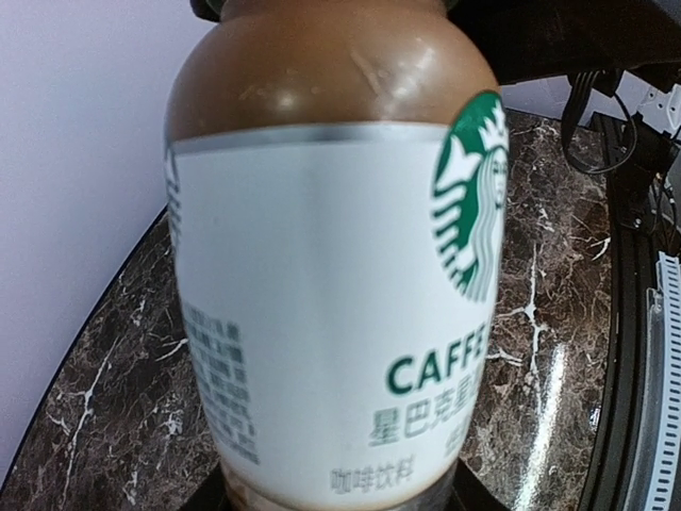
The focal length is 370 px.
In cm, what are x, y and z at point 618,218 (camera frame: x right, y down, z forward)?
(42.3, -5.6, 42.1)

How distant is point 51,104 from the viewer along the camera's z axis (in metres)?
0.379

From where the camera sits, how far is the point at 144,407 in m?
0.401

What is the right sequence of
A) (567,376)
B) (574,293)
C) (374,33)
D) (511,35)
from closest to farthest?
(374,33) < (511,35) < (567,376) < (574,293)

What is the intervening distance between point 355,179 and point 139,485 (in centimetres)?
47.7

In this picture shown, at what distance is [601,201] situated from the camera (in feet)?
1.486

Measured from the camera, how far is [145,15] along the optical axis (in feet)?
1.516

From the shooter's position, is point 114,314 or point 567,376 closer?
point 567,376

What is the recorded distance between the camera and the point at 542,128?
1.857 ft

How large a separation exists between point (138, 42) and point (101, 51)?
75 millimetres

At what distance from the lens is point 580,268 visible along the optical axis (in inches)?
15.85

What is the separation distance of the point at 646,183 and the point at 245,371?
2.056ft

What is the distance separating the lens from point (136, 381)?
423 millimetres

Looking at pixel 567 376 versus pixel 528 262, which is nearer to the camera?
pixel 567 376

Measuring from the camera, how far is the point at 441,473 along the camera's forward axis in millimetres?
60

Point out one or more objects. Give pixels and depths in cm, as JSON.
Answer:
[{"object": "coffee bottle", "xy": [319, 287], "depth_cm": 4.5}]

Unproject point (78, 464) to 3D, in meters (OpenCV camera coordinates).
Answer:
(-0.347, 0.285, 0.359)

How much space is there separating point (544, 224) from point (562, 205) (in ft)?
0.173
